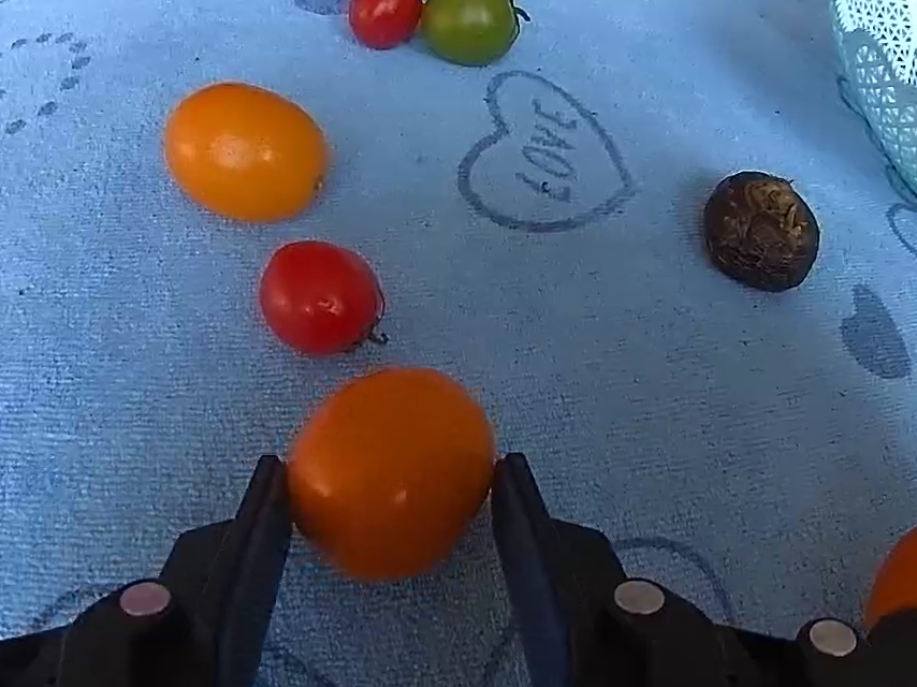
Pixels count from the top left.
Query: Does the red tomato at (323, 305) span more than 0.5 in in width? (yes/no)
Result: yes
Query: Hey, quick question: would the orange oval fruit at (389, 469) be too wide for the gripper if the fingers open to 1 in? (yes/no)
Result: yes
Query: Image-space vertical direction needed to move the orange oval fruit at (389, 469) onto the red tomato at (323, 305): up or down?
Result: up
